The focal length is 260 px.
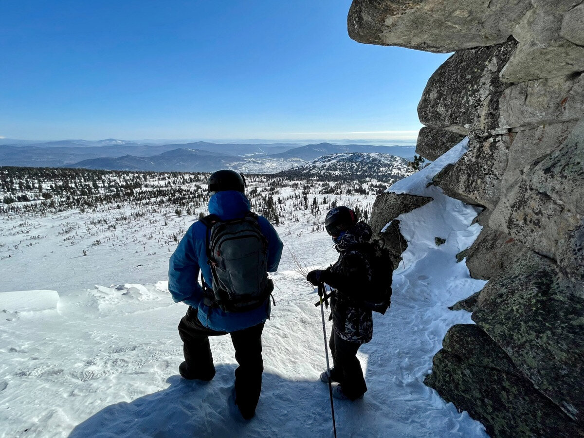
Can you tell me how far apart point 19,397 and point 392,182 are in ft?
149

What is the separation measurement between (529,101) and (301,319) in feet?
13.9

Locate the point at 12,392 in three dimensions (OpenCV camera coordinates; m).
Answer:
(-2.40, 1.49, 2.24)

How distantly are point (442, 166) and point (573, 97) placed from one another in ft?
13.6

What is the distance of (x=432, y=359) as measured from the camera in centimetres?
310

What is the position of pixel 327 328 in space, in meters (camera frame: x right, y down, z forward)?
(0.55, 1.68, 3.97)

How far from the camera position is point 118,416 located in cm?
204

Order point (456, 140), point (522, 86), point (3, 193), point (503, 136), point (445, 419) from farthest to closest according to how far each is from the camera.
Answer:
point (3, 193), point (456, 140), point (503, 136), point (522, 86), point (445, 419)

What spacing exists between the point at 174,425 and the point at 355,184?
34417 millimetres

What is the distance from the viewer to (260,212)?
14.8m

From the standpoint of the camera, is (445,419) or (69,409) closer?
(69,409)

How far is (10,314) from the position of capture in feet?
12.8

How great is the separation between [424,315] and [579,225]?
2.89 meters

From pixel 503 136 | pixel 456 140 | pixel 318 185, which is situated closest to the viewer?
pixel 503 136

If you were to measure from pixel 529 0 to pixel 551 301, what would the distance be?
3478 mm

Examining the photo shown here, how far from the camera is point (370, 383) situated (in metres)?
3.05

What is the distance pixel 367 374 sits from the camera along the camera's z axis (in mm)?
3207

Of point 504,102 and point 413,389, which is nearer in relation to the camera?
point 413,389

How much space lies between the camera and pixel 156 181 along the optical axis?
27.3 meters

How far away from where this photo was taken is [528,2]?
3.13 m

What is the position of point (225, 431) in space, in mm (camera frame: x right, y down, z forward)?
(-538, 1712, 2090)

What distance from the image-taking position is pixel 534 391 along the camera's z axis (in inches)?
81.7

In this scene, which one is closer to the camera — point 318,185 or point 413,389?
point 413,389
